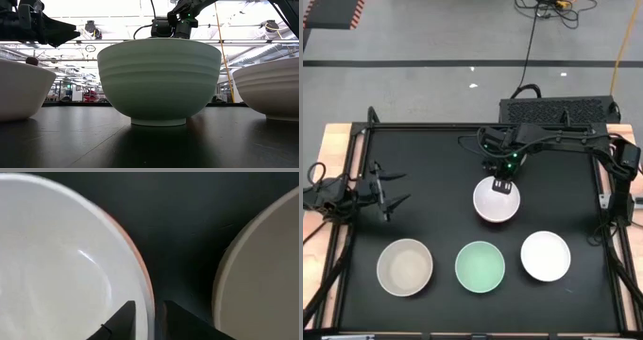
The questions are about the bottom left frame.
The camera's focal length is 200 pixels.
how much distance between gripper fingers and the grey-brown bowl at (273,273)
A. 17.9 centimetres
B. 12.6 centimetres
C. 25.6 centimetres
B
